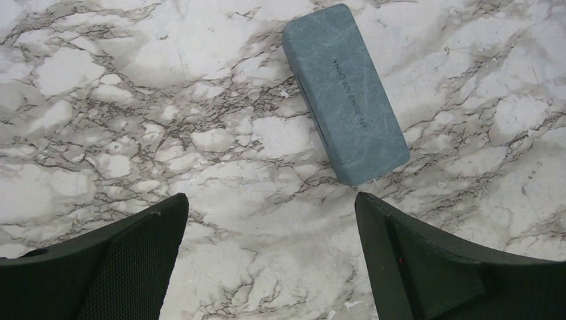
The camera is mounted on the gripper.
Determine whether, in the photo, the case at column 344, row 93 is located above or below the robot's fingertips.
Above.

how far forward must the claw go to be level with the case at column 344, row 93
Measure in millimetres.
134

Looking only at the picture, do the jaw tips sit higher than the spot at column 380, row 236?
Yes.

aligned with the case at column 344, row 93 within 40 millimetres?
No.

